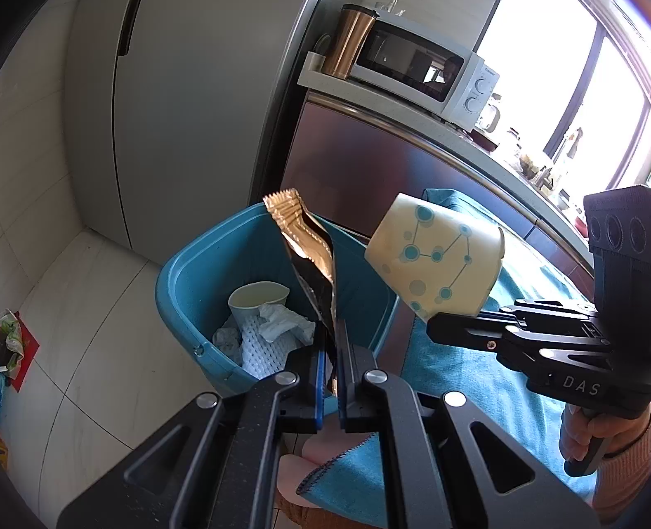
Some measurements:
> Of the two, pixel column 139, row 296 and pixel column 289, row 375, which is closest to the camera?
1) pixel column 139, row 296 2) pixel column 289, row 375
2)
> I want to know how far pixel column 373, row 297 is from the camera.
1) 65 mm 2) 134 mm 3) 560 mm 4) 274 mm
4)
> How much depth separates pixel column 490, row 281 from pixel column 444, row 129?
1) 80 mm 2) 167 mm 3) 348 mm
3)
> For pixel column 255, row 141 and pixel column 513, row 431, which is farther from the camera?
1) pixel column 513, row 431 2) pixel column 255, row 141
2)
